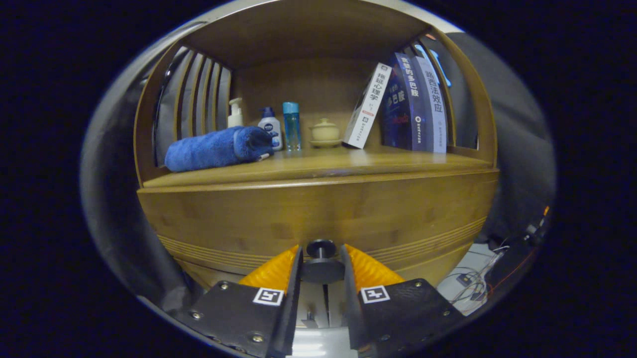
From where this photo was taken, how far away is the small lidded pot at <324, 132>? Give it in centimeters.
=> 34.9 centimeters
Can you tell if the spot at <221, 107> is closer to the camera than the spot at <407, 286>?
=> no
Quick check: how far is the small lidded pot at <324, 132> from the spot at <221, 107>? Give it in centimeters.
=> 32.8 centimeters
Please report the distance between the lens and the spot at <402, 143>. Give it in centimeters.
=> 30.9 centimeters
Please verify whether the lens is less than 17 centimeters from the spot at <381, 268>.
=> yes
